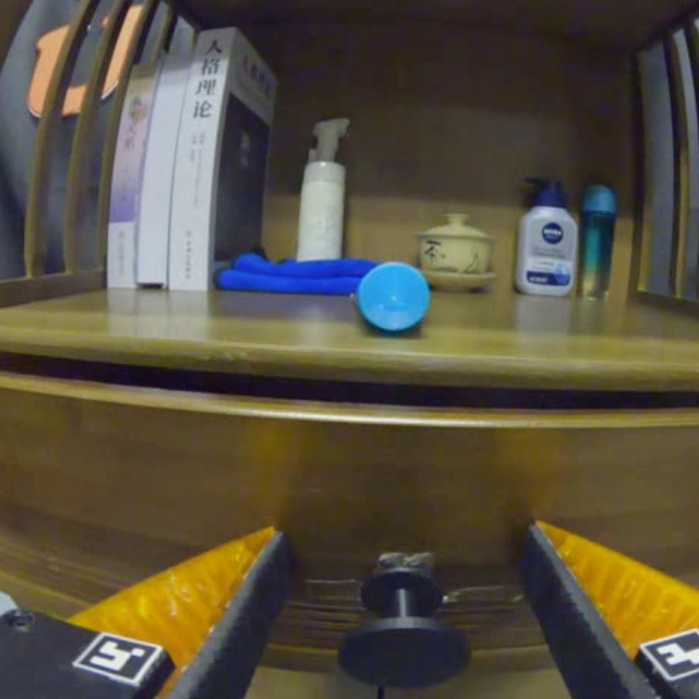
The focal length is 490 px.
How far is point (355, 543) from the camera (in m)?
0.146
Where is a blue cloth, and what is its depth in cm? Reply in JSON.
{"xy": [292, 274], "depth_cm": 37.1}
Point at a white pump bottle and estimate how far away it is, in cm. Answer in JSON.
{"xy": [320, 200], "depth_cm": 44.8}
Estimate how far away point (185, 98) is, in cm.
31.8
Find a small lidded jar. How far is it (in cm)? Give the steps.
Location: (454, 248)
Endpoints: (418, 252), (492, 252)
Size in the image = 492 - 418 = 74 px
Actual size ~ 6.9 cm
Distance = focal length * actual size / size in the image = 490 * 6.9 / 74 = 45.7 cm
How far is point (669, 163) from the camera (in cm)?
42.1
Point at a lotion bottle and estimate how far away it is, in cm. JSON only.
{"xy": [547, 245], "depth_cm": 47.8}
